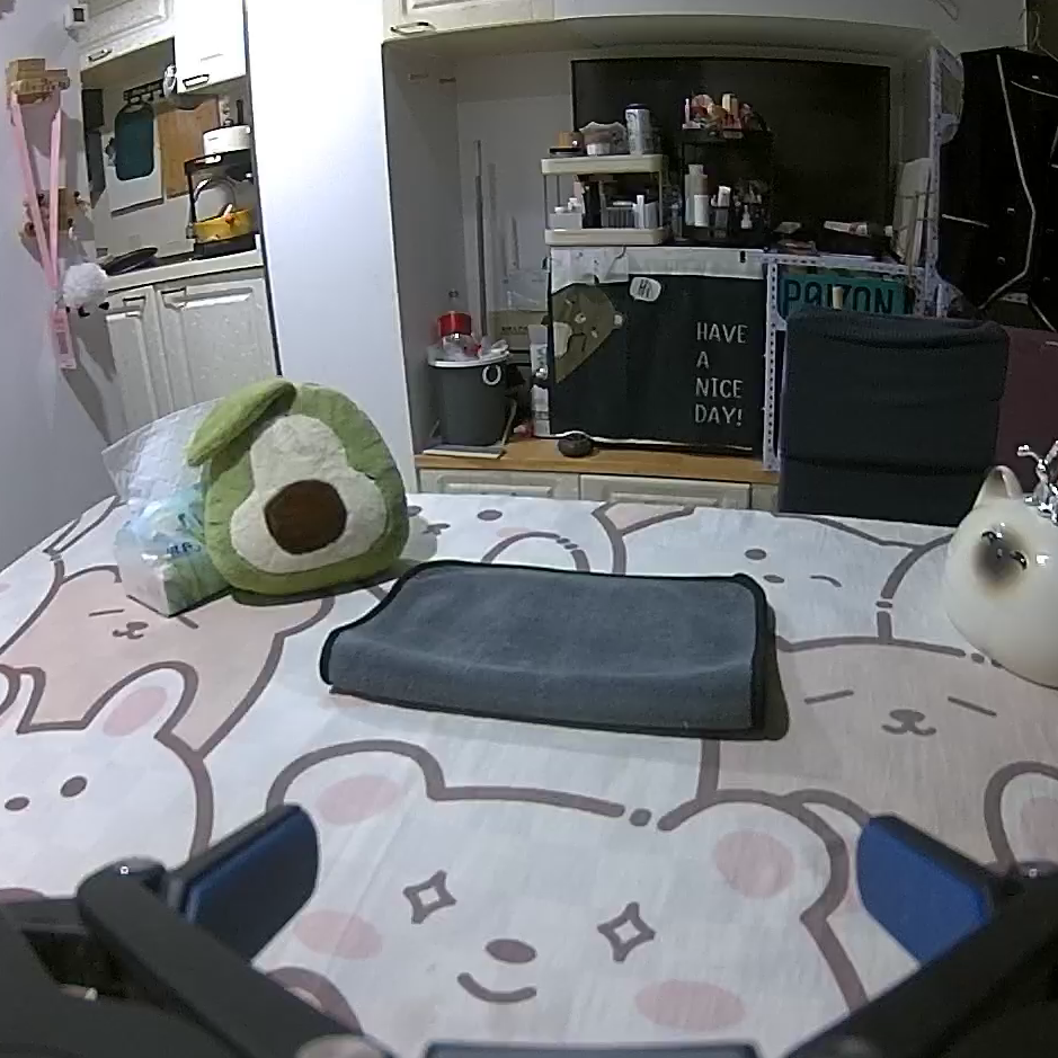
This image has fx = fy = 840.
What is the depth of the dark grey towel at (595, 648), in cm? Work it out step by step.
Physical size: about 29.9 cm
Opposite edges: (329, 636), (769, 657)
Size in pixels = sqrt((769 - 329)^2 + (657 - 636)^2) = 441 px
Depth = focal length * physical size / size in pixels = 840 * 29.9 / 441 = 57.0 cm
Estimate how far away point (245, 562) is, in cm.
65.5
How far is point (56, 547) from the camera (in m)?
0.808
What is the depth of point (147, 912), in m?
0.074
